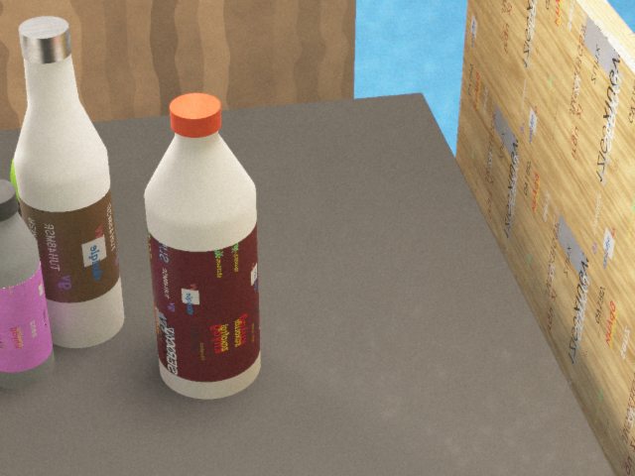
Question: I'm trying to figure out if the point at (314, 269) or the point at (208, 158) is closer to the camera. Which?
Answer: the point at (208, 158)

Question: Range to the point at (478, 128)?
Answer: 46.4 in

Question: which of the point at (454, 339) and the point at (200, 252) does the camera see from farther away
Answer: the point at (454, 339)

Question: I'd like the distance from the camera to the bottle at (66, 193).
Answer: 33.0 in

